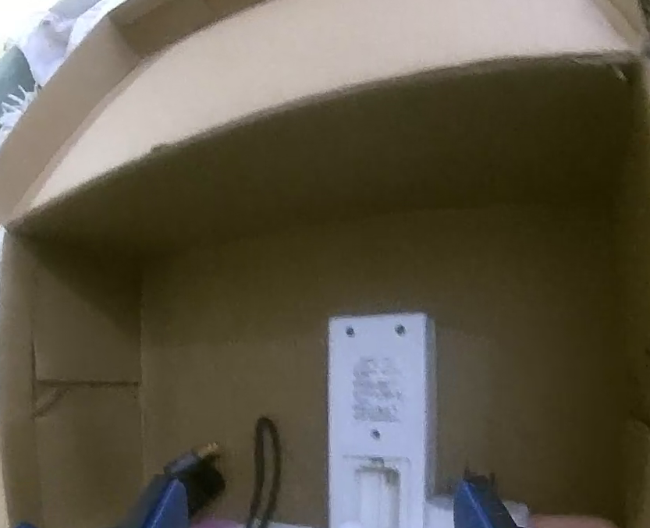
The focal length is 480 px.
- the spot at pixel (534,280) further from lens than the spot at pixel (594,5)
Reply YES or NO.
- YES
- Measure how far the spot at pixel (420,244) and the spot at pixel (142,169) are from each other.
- 12.6cm
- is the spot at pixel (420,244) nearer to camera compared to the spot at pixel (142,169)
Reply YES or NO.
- NO
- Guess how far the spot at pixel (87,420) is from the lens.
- 24.3cm
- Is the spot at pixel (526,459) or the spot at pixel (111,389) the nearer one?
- the spot at pixel (526,459)
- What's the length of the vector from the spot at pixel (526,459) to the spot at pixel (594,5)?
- 17.6cm
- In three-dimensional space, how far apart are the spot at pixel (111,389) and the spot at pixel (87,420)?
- 2.6cm
